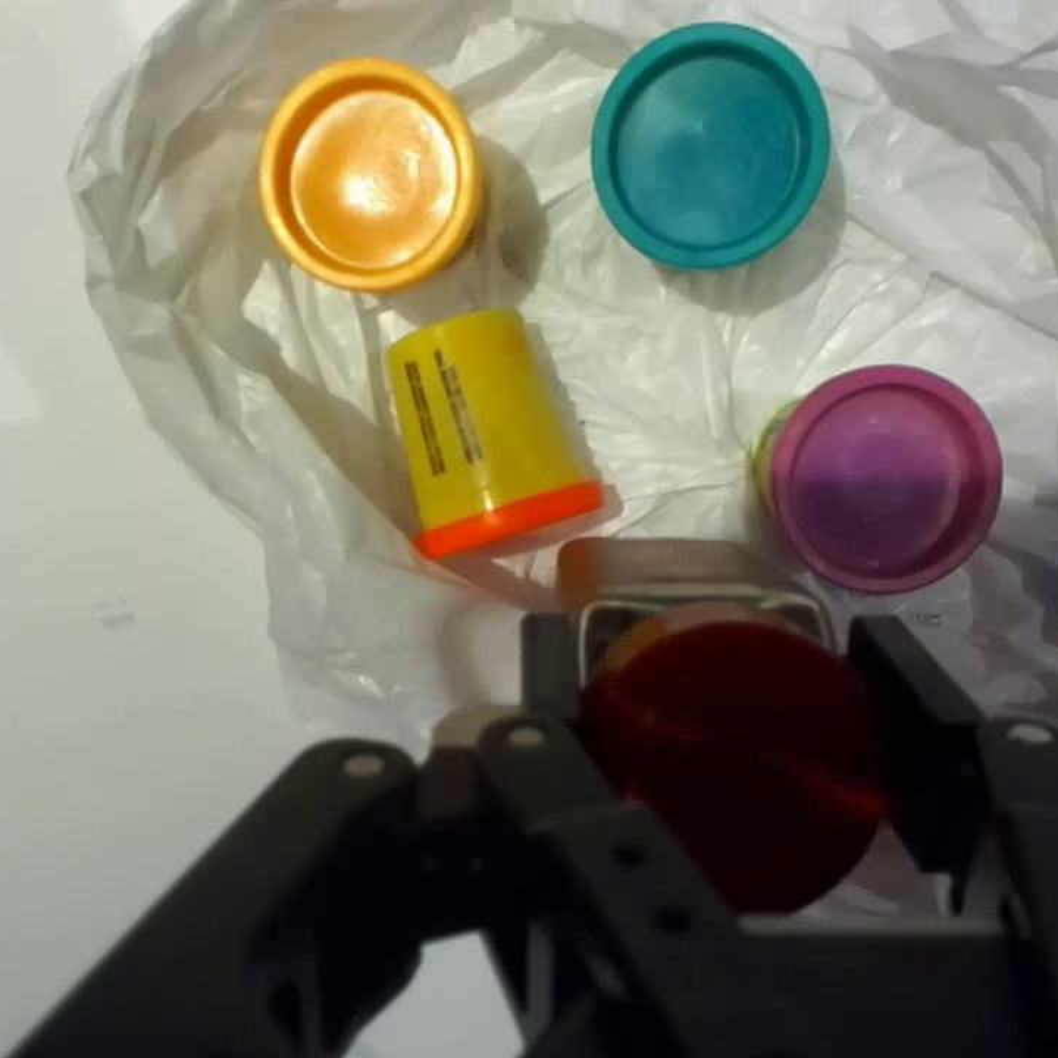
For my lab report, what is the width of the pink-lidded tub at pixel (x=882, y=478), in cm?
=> About 5.1 centimetres.
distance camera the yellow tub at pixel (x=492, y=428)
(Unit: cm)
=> That's 26.2 centimetres.
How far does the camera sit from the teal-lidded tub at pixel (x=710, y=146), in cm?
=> About 23.5 centimetres from the camera.
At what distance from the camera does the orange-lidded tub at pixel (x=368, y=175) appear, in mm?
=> The camera is 246 millimetres from the orange-lidded tub at pixel (x=368, y=175).
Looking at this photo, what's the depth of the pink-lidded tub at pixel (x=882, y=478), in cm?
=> Approximately 24.1 centimetres.
